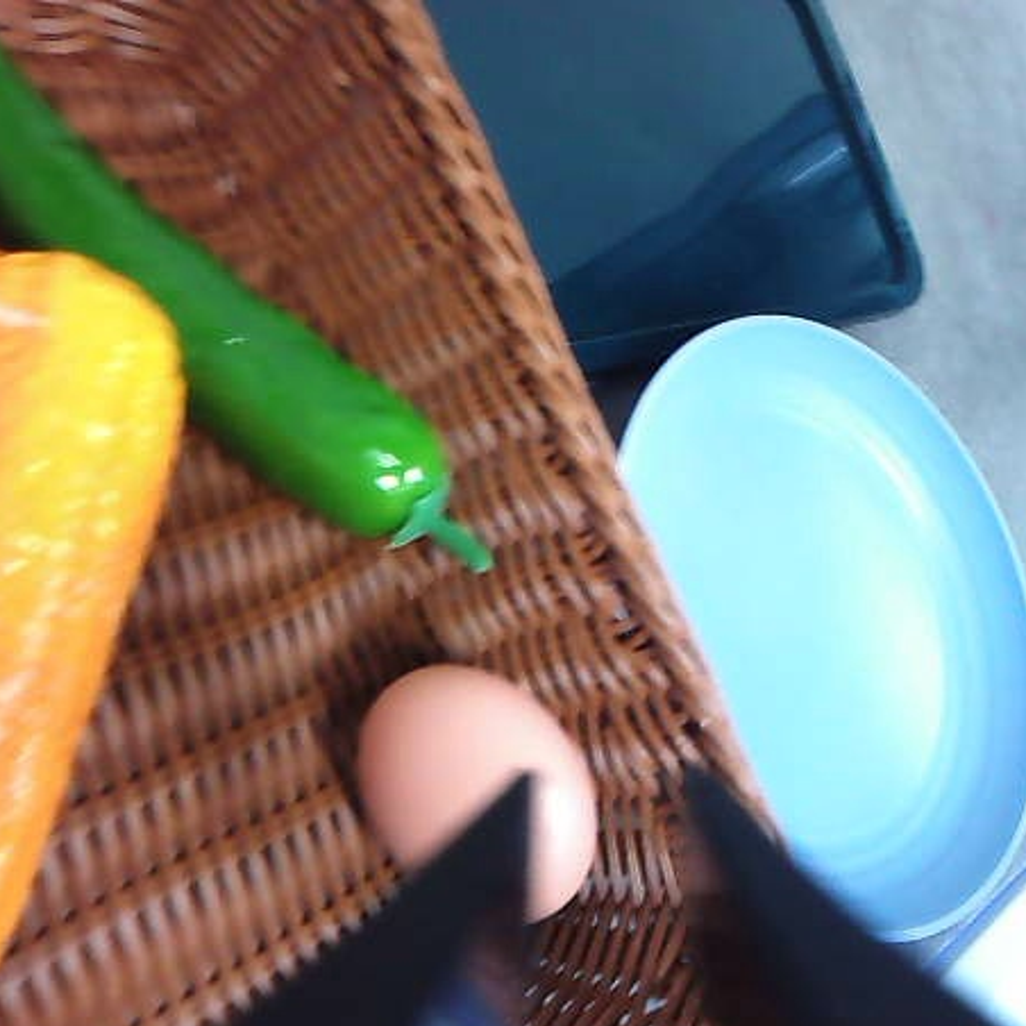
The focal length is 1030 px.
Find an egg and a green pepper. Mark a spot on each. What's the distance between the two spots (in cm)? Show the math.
Egg: pixel (450, 736), depth ≈ 21.8 cm
Green pepper: pixel (289, 407), depth ≈ 21.7 cm
Difference across the image ≈ 7.7 cm
Depth difference = 21.8 − 21.7 = 0.1 cm
Total distance = √(difference across the image² + depth difference²) = √(7.7² + 0.1²) = 7.7 cm
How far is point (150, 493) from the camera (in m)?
0.189
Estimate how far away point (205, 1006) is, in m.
0.207
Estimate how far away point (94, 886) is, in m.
0.201
